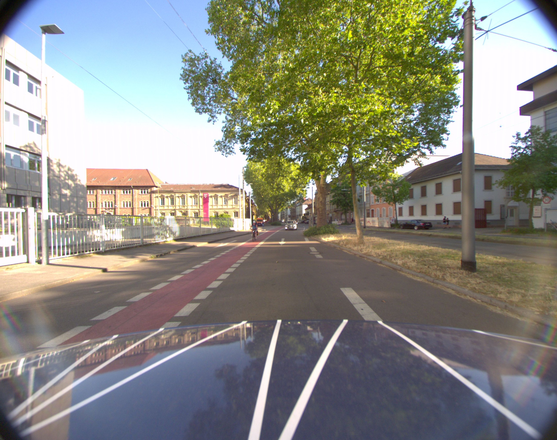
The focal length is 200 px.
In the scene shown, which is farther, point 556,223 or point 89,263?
point 556,223

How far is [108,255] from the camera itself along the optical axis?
9733 mm

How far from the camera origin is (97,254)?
9.35 metres

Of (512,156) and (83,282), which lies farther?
(512,156)

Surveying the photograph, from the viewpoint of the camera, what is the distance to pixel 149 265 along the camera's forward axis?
8322 mm

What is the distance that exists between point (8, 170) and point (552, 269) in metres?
41.5

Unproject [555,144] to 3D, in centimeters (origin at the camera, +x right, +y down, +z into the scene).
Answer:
(2240, -628, 1590)

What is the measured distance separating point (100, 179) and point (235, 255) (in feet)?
213

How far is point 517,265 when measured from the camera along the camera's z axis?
617 centimetres

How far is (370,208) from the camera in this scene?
163ft

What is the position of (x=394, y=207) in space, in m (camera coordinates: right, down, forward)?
(24.04, -3.11, 41.08)

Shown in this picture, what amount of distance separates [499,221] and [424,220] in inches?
335

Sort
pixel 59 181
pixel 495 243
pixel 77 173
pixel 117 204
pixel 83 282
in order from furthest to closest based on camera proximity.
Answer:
pixel 117 204, pixel 77 173, pixel 59 181, pixel 495 243, pixel 83 282

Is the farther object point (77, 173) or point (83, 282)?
point (77, 173)

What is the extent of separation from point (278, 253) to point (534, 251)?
1257 cm

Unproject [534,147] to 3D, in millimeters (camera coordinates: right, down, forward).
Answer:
(21744, -6353, 16654)

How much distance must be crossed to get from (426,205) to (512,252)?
90.6ft

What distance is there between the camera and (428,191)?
32599 mm

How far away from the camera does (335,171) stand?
892cm

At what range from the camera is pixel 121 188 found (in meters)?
52.6

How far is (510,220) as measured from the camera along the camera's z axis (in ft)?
87.8

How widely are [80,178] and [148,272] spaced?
34.8m

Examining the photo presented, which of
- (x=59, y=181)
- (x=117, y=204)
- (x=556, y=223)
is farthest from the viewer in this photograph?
(x=117, y=204)
